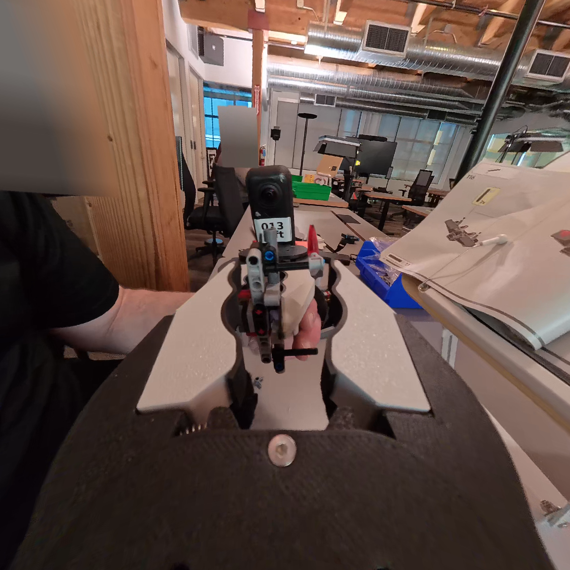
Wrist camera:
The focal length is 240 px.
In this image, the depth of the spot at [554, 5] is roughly 299.1 centimeters.
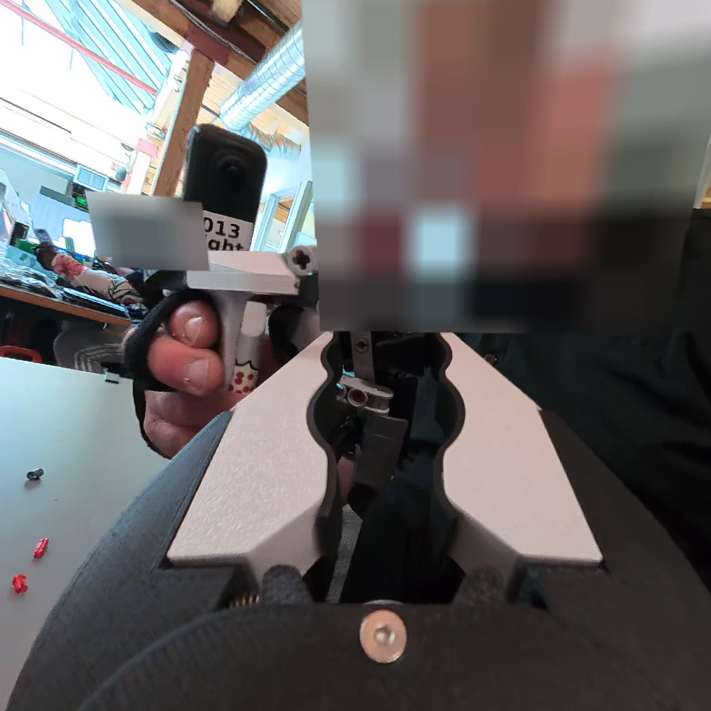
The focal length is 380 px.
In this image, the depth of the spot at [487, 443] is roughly 8.0 centimeters.
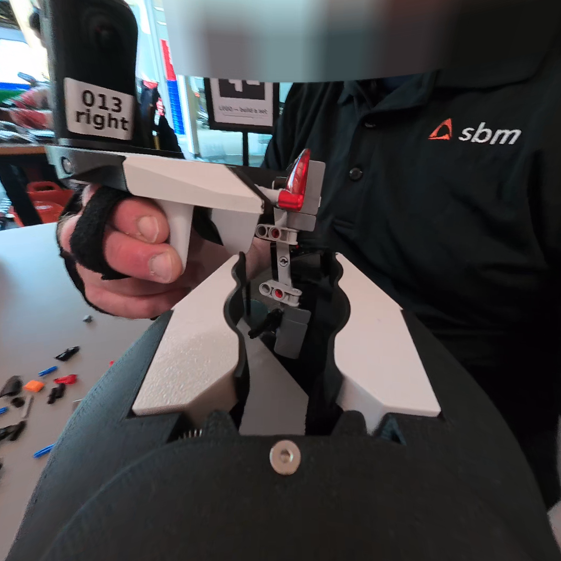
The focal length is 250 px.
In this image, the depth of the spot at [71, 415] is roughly 25.8 centimeters.
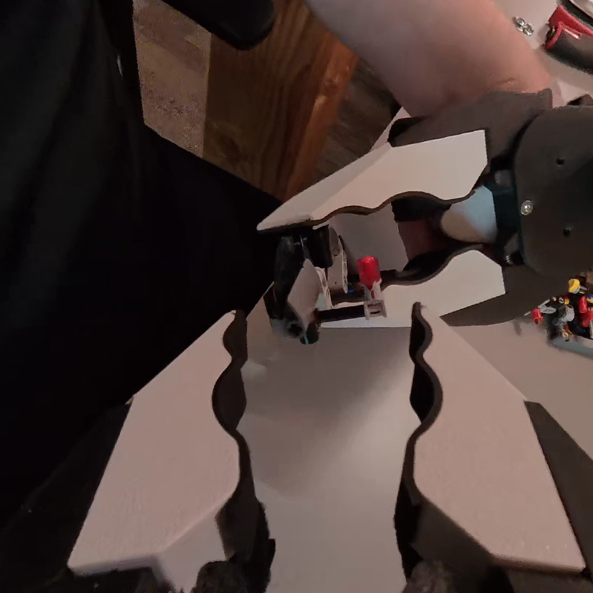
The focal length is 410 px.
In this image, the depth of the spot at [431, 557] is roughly 6.5 centimeters.
